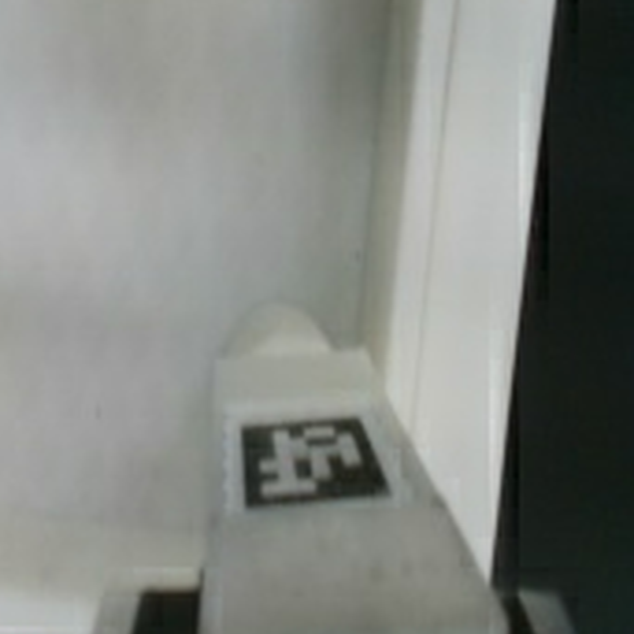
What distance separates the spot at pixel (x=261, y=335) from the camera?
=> 14.4 centimetres.
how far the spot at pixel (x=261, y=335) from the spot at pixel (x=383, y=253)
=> 3.3 centimetres.
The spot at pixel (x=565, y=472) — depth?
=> 16.4 centimetres.
